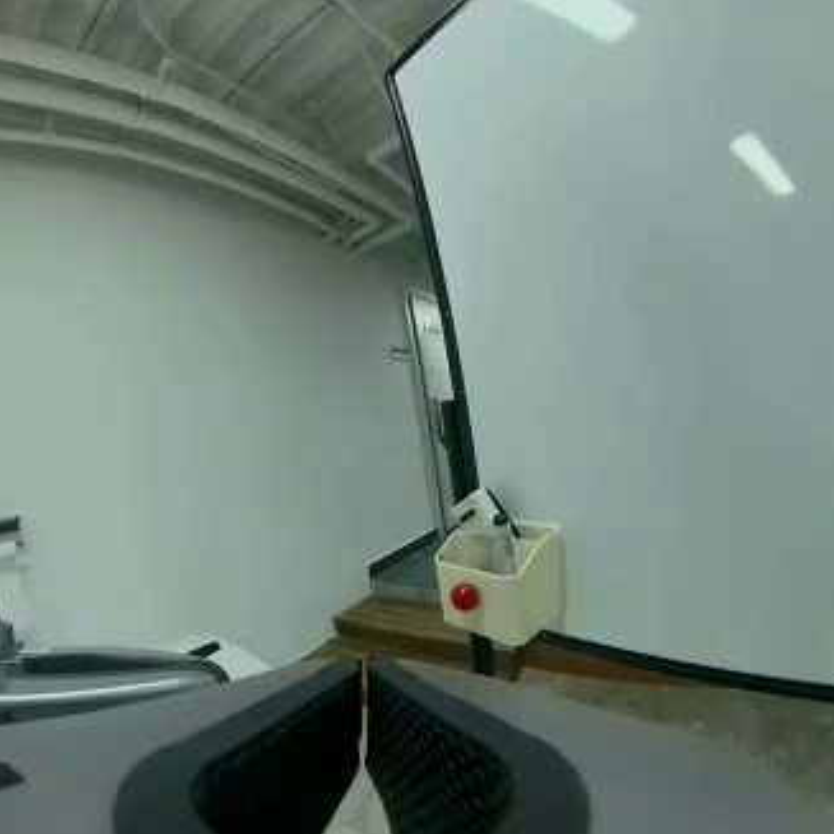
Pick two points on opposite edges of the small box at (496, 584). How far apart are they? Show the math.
True span ≈ 14.4 cm
Endpoints: (439, 584), (562, 584)
Span in the image = 562 − 439 = 123 px
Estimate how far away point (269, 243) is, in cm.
199.0
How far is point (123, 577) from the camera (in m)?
1.32
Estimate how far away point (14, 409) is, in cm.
106.8
